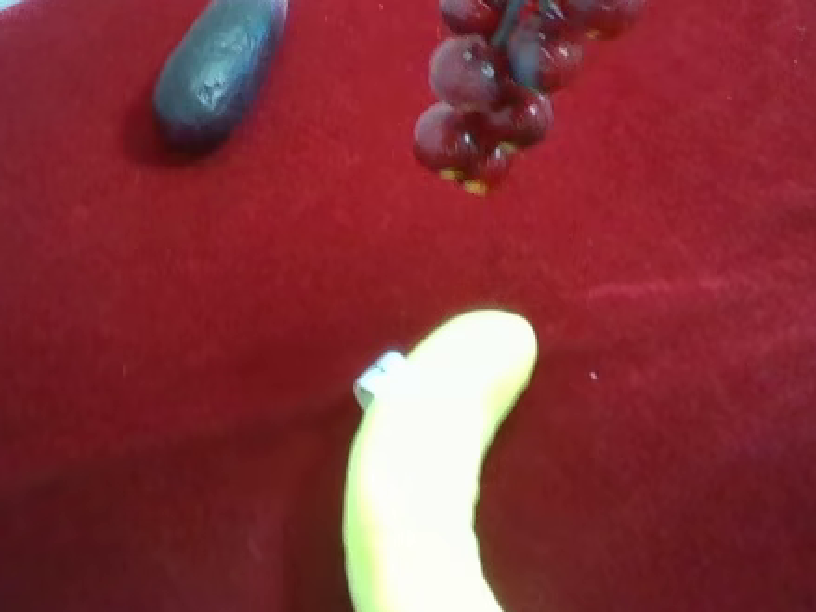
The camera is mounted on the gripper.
What's the left-right separation from the fingertips to the whole eggplant? I need it in m. Answer: Left by 0.067 meters
remaining TCP advance to the whole eggplant? I need it in m. Answer: Roughly 0.413 meters
